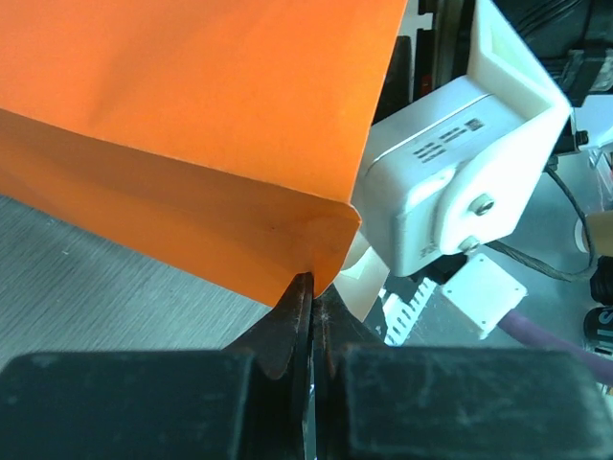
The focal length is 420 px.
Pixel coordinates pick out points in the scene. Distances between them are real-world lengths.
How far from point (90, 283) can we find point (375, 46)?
0.909 feet

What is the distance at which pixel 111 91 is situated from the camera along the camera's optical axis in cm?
11.7

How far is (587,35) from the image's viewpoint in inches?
5.30

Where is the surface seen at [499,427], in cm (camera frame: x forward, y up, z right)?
(3.0, -1.5, 1.4)

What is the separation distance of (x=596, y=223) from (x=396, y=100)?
605 mm

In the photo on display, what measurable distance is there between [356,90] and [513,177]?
44mm

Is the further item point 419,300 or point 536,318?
point 536,318

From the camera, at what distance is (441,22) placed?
128 millimetres

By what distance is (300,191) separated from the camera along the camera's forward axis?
94 millimetres

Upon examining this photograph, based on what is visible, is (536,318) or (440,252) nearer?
(440,252)

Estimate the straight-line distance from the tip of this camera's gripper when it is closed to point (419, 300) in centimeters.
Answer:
35.0

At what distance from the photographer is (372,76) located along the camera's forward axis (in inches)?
3.83

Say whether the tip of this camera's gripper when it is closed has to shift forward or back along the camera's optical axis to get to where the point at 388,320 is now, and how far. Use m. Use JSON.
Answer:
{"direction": "forward", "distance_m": 0.294}

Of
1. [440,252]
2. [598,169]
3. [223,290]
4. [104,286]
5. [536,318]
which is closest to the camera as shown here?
[440,252]

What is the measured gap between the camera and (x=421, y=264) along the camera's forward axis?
11.6 centimetres

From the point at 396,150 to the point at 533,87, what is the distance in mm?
34

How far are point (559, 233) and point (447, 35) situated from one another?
2.046 ft

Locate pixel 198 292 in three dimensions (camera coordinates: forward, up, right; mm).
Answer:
(340, -51, -88)

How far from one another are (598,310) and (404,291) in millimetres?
422

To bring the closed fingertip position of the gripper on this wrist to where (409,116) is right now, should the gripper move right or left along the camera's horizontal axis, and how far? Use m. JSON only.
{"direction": "right", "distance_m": 0.024}

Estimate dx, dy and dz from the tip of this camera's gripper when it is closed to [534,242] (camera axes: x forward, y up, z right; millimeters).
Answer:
(448, 0, 335)

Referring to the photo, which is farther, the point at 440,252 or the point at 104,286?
the point at 104,286

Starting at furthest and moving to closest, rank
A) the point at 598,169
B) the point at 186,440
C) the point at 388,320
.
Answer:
the point at 598,169
the point at 388,320
the point at 186,440

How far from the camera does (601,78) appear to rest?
0.143m

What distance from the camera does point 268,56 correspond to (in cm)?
10.3

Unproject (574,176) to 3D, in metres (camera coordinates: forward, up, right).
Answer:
(0.660, 0.087, 0.438)

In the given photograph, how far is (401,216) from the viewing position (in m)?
0.094
